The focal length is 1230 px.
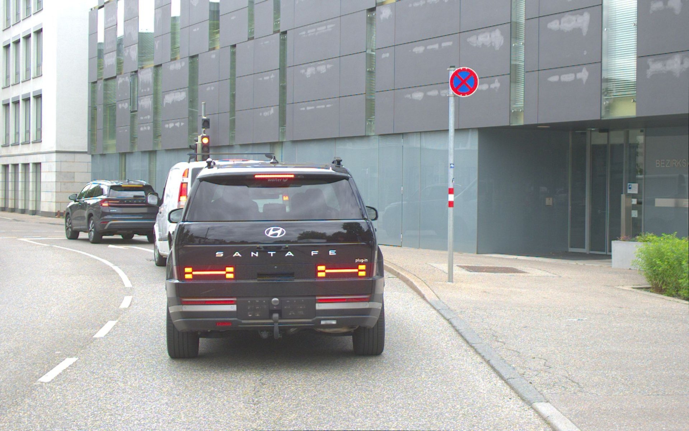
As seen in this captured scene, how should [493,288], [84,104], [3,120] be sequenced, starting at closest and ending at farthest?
1. [493,288]
2. [84,104]
3. [3,120]

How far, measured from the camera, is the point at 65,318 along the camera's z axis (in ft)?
47.6

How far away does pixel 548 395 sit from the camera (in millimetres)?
8930

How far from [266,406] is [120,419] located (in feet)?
3.47

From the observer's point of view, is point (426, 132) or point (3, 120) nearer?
point (426, 132)

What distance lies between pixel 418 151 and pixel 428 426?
2218 cm

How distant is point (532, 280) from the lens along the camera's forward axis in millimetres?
18442

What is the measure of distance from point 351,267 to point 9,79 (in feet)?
223

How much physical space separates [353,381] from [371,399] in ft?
3.09

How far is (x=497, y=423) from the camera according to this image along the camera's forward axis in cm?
800

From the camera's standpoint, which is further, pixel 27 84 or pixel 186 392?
pixel 27 84

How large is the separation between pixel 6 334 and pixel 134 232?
64.3 feet

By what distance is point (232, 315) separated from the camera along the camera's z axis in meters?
9.74

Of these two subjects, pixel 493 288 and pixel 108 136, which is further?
pixel 108 136

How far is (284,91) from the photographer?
121ft

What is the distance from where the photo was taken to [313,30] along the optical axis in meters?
35.2

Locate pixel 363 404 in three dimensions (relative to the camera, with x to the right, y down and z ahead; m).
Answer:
(0.15, 1.36, 8.68)

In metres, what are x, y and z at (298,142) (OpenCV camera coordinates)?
(-1.28, -2.03, 36.28)

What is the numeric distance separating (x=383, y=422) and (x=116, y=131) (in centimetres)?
4677

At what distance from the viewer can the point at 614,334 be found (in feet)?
40.1

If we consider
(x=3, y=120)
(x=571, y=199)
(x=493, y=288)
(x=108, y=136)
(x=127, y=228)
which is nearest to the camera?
(x=493, y=288)

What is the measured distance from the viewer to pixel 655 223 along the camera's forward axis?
26151 millimetres

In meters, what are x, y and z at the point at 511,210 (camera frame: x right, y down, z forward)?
(3.76, -0.01, 27.26)
